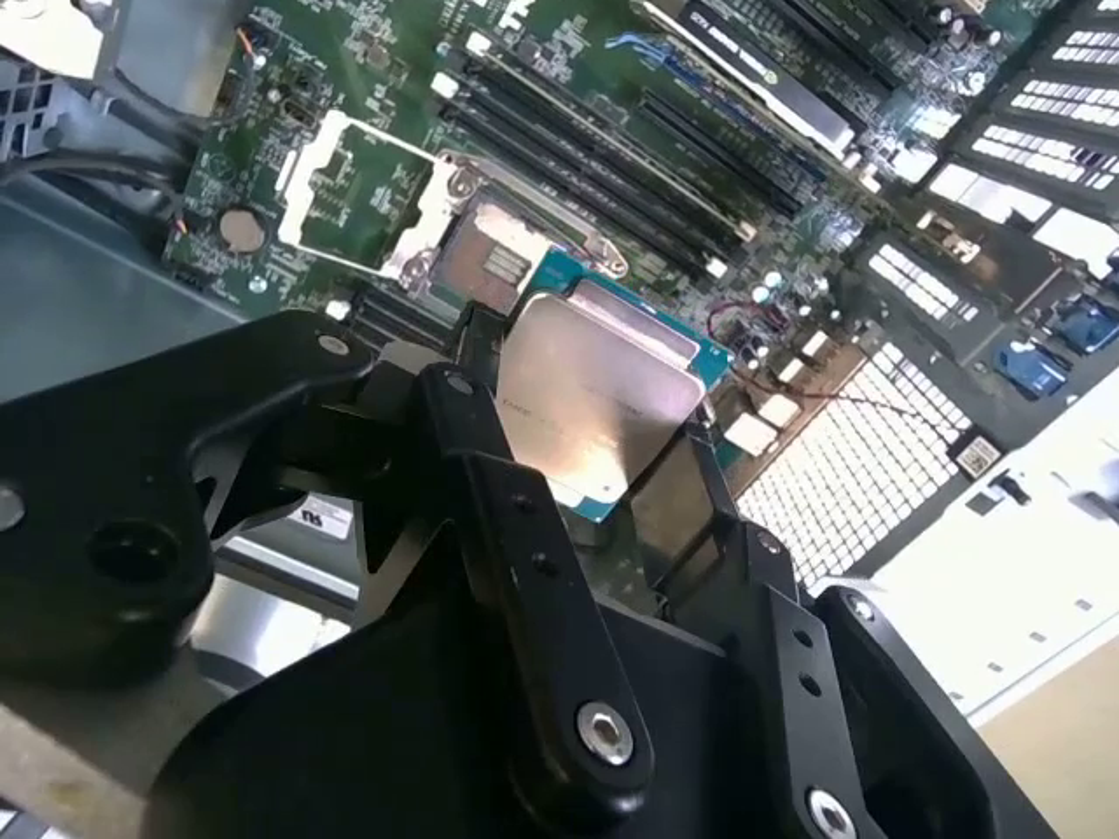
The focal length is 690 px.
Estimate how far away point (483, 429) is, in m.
0.100
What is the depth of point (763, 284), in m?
0.342
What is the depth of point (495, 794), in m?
0.061
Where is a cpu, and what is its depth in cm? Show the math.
Pixel: (590, 390)
Edge pixels: (506, 340), (669, 442)
Size in the image = √((669 − 506)² + (442 − 340)²) = 192 px
True size ≈ 4.0 cm
Distance from the camera = focal length × true size ÷ size in the image = 690 × 4.0 ÷ 192 = 14.4 cm
